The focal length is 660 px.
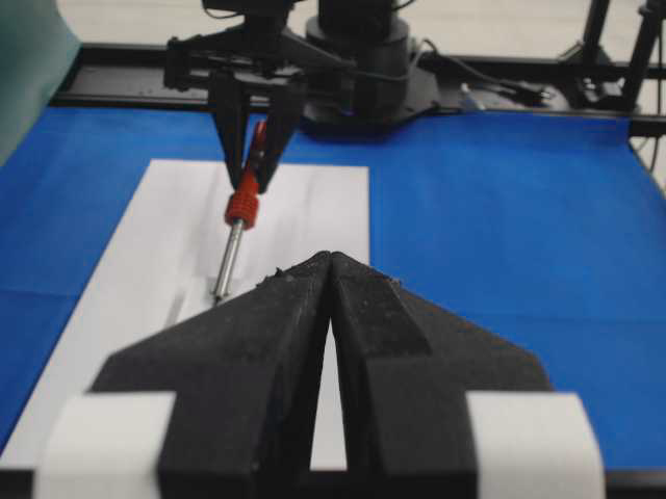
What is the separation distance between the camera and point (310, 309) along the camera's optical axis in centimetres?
9.3

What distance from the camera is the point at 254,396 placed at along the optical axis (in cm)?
5.7

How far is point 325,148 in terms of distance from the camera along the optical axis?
720 mm

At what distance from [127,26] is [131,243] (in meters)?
2.670

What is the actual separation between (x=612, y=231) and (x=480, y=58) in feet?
1.251

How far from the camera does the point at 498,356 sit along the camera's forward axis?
0.211 feet

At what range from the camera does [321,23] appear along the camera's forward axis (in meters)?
0.746

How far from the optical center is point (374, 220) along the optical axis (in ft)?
1.998

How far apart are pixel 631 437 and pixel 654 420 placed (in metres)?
0.025

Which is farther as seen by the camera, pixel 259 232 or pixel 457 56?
pixel 457 56

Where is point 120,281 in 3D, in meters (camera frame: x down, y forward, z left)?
(0.029, 0.533, 0.162)

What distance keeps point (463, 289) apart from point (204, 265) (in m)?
0.214

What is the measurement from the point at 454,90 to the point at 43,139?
49.1 centimetres

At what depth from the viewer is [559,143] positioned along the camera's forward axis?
0.737 meters

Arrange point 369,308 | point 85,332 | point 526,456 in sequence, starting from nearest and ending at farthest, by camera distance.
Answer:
point 526,456 → point 369,308 → point 85,332

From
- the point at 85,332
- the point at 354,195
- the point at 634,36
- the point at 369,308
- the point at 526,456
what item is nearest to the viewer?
the point at 526,456

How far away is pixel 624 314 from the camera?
52.0cm

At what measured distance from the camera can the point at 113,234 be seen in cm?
58.4

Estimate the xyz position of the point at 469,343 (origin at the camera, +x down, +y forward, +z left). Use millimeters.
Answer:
(10, 70, -16)

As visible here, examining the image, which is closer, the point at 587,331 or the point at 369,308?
the point at 369,308

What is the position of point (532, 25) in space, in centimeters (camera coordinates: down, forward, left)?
(-100.6, 301.7, -96.5)

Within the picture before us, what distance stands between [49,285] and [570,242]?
0.447m
